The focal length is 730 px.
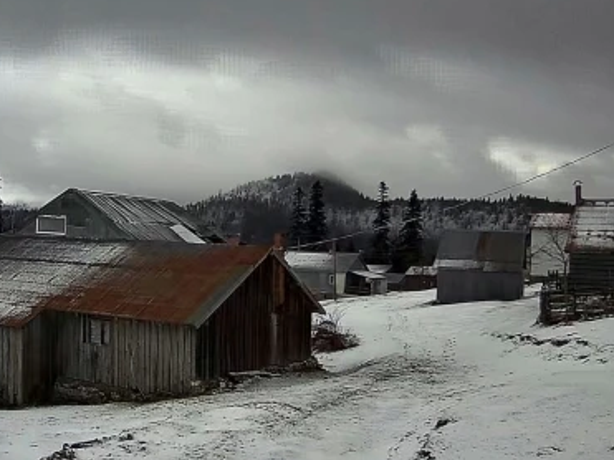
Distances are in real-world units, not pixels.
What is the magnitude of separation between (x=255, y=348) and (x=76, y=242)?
10731mm

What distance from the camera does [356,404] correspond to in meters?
19.5

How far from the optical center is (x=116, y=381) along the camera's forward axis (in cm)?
2417

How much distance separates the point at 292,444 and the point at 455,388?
6.97 meters

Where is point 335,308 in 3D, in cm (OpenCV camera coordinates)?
(200, 569, 5286)

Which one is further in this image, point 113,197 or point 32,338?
point 113,197

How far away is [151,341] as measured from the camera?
77.3ft

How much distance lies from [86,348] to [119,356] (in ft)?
5.14

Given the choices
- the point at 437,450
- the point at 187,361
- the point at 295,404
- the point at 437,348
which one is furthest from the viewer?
the point at 437,348

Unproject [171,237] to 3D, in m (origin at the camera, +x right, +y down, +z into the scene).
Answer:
(-9.32, 0.53, 49.90)

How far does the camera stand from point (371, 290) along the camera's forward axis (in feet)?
262

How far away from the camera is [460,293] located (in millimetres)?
49564

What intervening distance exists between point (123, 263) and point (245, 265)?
583 cm

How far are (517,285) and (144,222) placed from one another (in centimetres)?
2532

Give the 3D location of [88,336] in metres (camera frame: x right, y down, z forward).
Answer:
(-7.55, 3.69, 24.89)

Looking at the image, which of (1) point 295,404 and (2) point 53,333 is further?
(2) point 53,333

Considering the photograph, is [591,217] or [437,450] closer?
[437,450]

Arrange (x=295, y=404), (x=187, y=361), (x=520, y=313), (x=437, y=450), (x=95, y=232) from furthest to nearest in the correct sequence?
(x=95, y=232) → (x=520, y=313) → (x=187, y=361) → (x=295, y=404) → (x=437, y=450)

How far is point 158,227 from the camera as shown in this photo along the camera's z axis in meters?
50.6

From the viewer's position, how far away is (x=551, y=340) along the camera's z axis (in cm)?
2597

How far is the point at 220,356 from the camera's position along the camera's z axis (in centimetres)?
2391

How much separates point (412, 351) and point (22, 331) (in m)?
14.9

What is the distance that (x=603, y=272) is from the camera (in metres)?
37.1
